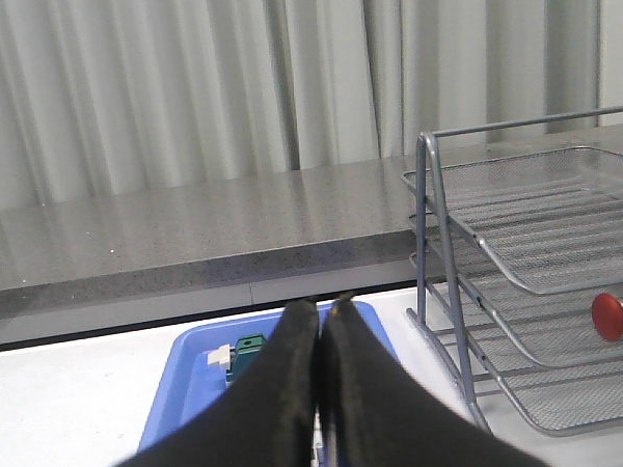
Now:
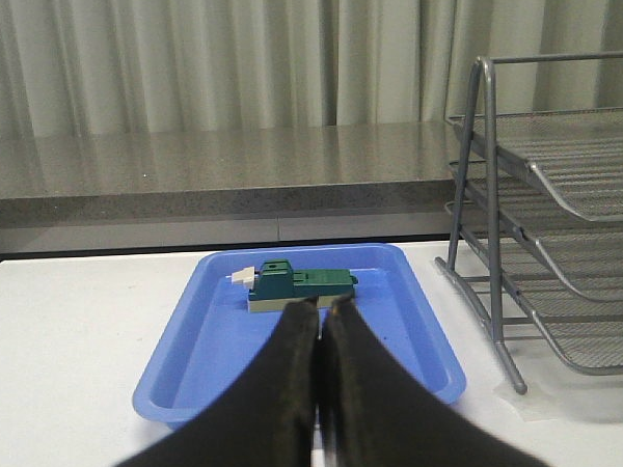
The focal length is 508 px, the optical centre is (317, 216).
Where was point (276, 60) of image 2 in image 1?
[235, 113]
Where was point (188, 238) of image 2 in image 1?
[162, 312]
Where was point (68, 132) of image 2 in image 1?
[31, 202]
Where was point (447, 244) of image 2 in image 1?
[416, 293]
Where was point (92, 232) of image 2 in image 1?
[64, 318]
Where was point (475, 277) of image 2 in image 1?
[444, 330]
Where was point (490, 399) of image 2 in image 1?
hidden
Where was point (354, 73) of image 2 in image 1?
[312, 118]
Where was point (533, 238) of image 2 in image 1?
[489, 308]
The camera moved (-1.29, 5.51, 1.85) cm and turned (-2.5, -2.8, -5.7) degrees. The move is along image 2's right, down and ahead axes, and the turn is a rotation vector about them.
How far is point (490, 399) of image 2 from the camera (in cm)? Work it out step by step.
In image 1: hidden, so can't triangulate
Depth ~ 42.4 cm
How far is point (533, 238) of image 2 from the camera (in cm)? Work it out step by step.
In image 1: (489, 308)
Lens distortion: small
Without the rotation = (489, 308) rotated by (2.5, 2.8, 5.7) degrees = (507, 305)
Shift in y = 305 - 238 = 67 px
Pixels from centre = 305 - 216 = 89 px
Depth = (focal length * move down - pixels from centre * move ahead) / shift = (508 * 5.51 - 89 * 1.85) / 67 = (2799.08 - 164.65) / 67 = 2634.43 / 67 = 39.3 cm
